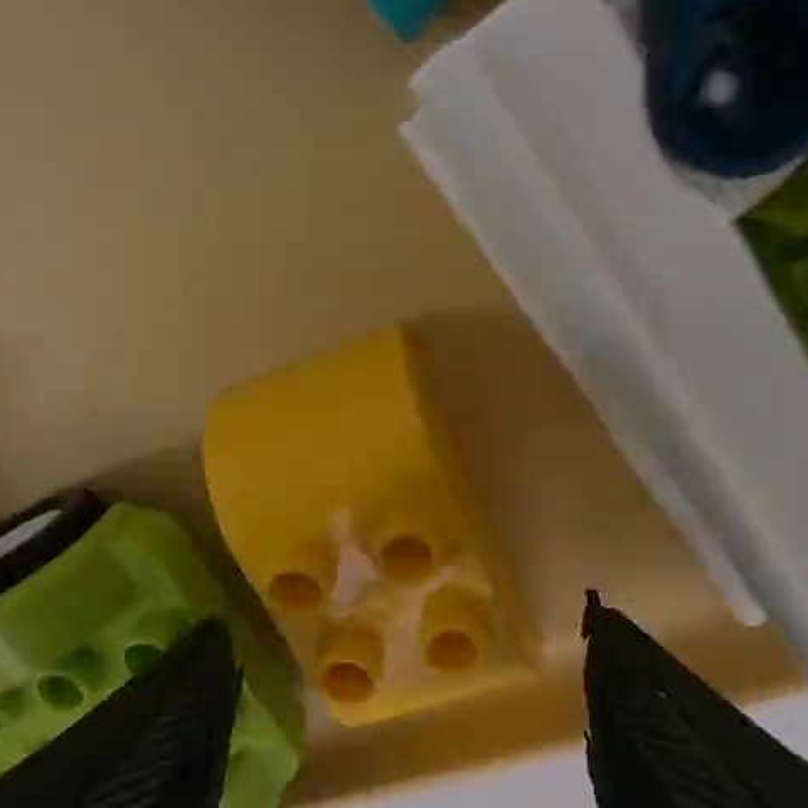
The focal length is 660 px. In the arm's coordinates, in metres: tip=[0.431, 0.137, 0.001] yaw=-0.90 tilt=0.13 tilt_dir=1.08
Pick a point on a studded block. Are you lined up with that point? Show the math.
Studded block: pixel (361, 524)
Going straight down, the gripper lands at: (412, 642)
Offset right in the picture ≈ -0.007 m
Offset up in the picture ≈ 0.020 m
Picture right, in the arm's axes = (cos(yaw), sin(yaw)) = (cos(-0.90), sin(-0.90)) = (0.622, -0.783)
Picture up, in the arm's axes = (-sin(yaw), cos(yaw)) = (0.783, 0.622)
Move = offset right · picture right + offset up · picture up = -0.007 · (0.622, -0.783) + 0.020 · (0.783, 0.622) = (0.011, 0.018) m
Target = tip + move = (0.431, 0.137) + (0.011, 0.018) = (0.442, 0.155) m
Length of the move = √(0.011² + 0.018²) = 0.021 m
Lined up (within 0.02 m)? 0.021 ≥ 0.02, so no
